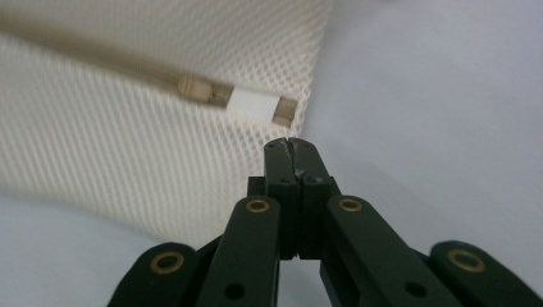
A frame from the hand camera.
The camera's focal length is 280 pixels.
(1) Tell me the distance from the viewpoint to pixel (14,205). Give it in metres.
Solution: It's 0.153 metres away.
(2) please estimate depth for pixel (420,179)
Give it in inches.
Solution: Roughly 5.3 inches.
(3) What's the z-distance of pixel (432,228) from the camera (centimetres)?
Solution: It's 12.5 centimetres away.
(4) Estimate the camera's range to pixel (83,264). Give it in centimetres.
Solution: Estimated at 13.9 centimetres.
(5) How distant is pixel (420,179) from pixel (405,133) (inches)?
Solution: I get 1.0 inches.
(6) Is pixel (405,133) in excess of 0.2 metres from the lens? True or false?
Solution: False.
